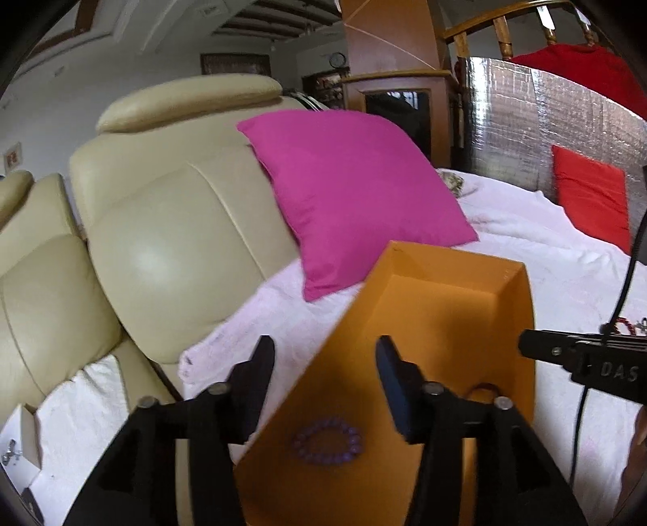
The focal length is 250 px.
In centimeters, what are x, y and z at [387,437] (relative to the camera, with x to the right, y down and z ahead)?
(5.8, 14.5, 18.7)

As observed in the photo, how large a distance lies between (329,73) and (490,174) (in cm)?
466.1

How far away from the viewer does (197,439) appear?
0.169 ft

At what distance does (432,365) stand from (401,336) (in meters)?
0.055

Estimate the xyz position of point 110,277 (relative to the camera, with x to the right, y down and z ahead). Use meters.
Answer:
(-0.332, -0.001, 0.282)

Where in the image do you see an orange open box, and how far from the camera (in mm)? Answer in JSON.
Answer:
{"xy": [449, 291], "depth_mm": 325}

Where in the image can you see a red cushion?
(590, 194)

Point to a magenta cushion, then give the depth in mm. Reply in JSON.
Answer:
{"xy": [352, 194], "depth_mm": 353}

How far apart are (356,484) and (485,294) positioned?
0.971 ft

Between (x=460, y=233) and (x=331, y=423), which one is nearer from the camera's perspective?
(x=331, y=423)

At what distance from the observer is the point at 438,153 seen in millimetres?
778

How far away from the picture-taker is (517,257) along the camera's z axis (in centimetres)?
38.6

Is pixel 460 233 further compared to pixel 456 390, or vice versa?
pixel 460 233

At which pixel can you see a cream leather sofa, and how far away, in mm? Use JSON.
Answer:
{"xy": [162, 243], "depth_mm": 313}

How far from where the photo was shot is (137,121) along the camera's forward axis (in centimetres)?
32.3

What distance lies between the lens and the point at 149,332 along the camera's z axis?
303mm

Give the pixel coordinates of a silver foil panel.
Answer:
(526, 121)

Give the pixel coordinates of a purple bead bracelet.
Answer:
(328, 441)

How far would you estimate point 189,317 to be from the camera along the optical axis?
0.325 m

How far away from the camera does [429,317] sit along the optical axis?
0.972 ft

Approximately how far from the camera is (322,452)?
0.186 metres

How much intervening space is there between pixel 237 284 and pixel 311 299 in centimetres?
11.4

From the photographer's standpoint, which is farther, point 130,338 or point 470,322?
point 130,338
